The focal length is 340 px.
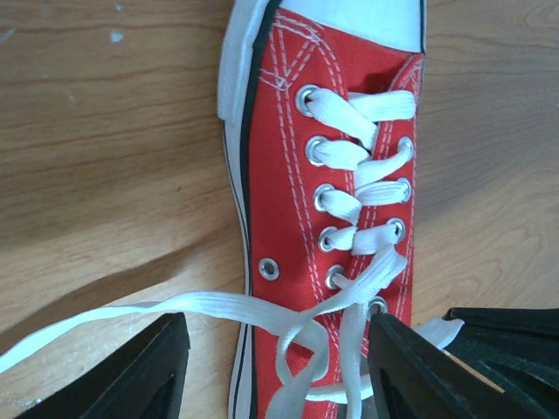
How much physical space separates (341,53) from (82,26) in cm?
8.7

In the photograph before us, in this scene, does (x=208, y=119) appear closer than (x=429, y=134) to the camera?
Yes

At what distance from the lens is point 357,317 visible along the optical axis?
0.113 metres

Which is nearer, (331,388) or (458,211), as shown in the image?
(331,388)

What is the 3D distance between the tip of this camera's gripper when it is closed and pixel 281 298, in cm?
2.5

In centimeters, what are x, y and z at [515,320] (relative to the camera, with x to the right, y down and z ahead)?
(9.0, 4.1, 12.7)

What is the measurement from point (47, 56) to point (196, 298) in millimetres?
96

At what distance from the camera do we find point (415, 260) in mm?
219

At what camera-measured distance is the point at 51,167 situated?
116 mm

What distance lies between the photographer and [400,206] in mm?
132

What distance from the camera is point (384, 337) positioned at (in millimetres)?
81

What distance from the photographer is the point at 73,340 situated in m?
0.129

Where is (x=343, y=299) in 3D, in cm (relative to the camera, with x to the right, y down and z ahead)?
(2.1, 2.8, 10.9)

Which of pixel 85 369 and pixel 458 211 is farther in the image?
pixel 458 211

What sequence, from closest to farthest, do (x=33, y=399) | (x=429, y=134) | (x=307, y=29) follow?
1. (x=307, y=29)
2. (x=33, y=399)
3. (x=429, y=134)

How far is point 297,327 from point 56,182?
9.7 cm

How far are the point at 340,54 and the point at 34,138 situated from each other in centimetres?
10.5

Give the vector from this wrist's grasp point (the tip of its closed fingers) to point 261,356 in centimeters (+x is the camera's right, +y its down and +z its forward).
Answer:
(-0.6, 2.1, 3.4)

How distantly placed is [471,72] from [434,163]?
0.205ft

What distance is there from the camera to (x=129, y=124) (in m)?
0.125

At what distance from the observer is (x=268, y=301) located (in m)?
0.122

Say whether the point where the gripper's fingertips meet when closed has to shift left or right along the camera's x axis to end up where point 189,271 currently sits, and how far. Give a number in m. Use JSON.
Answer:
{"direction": "left", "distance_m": 0.038}

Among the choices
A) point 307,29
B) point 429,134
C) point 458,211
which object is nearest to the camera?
point 307,29

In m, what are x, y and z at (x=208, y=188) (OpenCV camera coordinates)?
(-0.029, -0.010, 0.144)

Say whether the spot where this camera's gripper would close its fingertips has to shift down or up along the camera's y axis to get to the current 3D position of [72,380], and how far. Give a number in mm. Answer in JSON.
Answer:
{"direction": "down", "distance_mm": 31}

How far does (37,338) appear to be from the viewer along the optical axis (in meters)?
0.122

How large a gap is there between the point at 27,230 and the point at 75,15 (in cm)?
7.4
